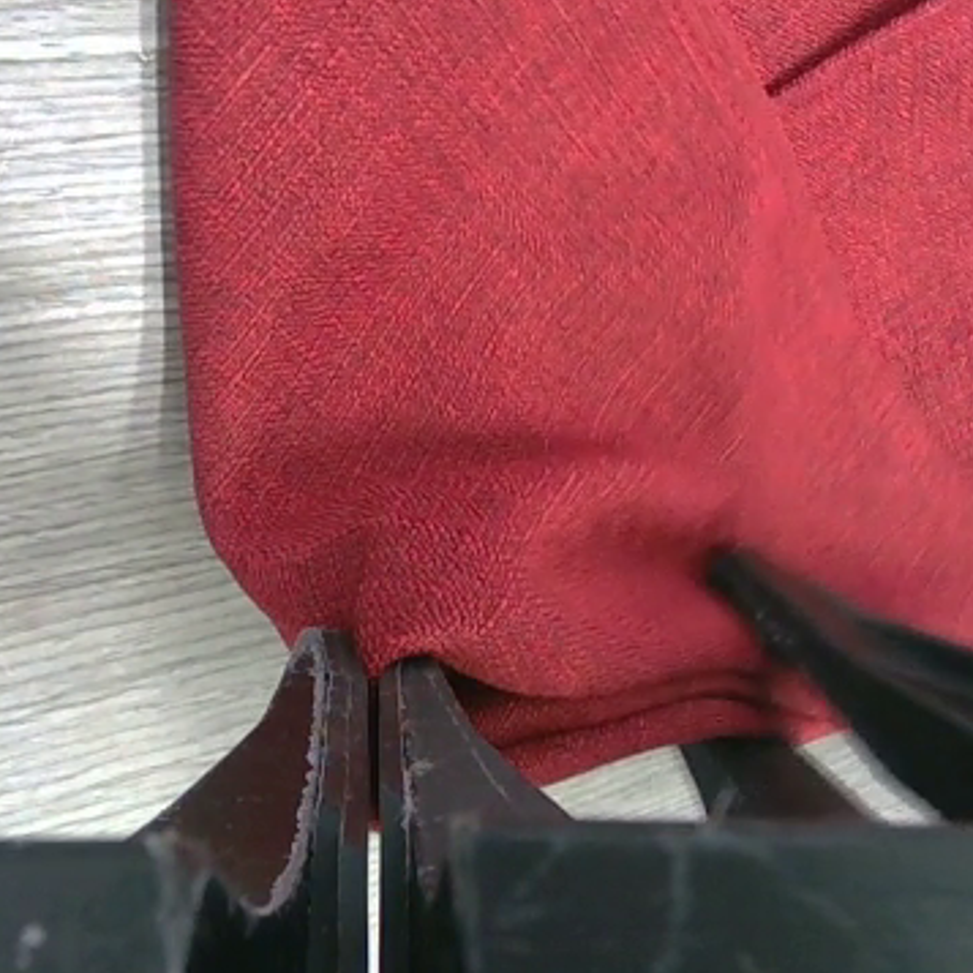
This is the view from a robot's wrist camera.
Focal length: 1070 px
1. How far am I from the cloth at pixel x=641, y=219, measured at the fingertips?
It's 9.8 centimeters.
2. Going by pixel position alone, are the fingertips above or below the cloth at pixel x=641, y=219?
In the picture, the fingertips are below the cloth at pixel x=641, y=219.
